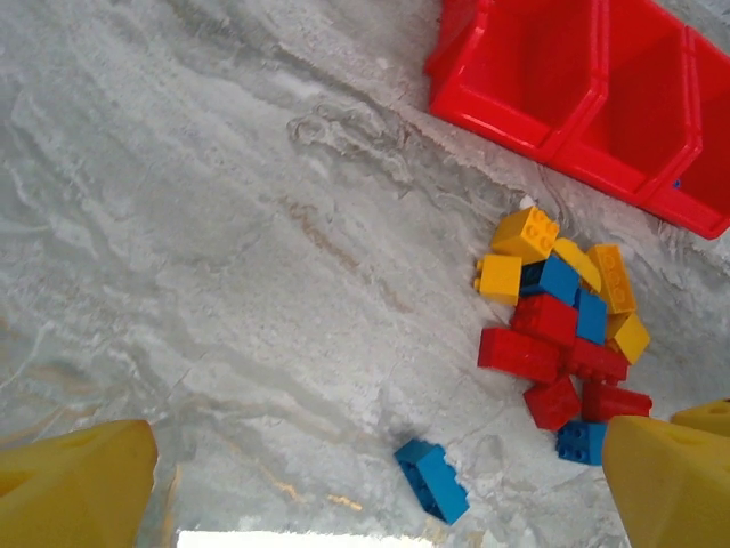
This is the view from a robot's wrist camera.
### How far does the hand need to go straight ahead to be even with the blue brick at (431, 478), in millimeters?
Approximately 133 millimeters.

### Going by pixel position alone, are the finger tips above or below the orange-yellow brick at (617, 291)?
The finger tips appear below the orange-yellow brick at (617, 291) in the photo.

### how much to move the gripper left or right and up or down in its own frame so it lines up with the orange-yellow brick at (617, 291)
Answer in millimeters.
Go 221 millimeters right and 117 millimeters down.

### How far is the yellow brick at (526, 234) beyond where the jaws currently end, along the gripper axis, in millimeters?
261 millimeters forward.

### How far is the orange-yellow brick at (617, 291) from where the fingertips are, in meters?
Distance is 0.386 meters.

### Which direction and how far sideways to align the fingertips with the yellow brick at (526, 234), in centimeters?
Close to 11.7 centimeters right.

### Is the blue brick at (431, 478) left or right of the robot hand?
Right.

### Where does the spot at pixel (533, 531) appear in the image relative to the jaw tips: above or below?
In the image, the spot at pixel (533, 531) is below the jaw tips.

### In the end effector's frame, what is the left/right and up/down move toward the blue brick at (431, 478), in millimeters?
You'd move 36 millimeters right and 169 millimeters down.

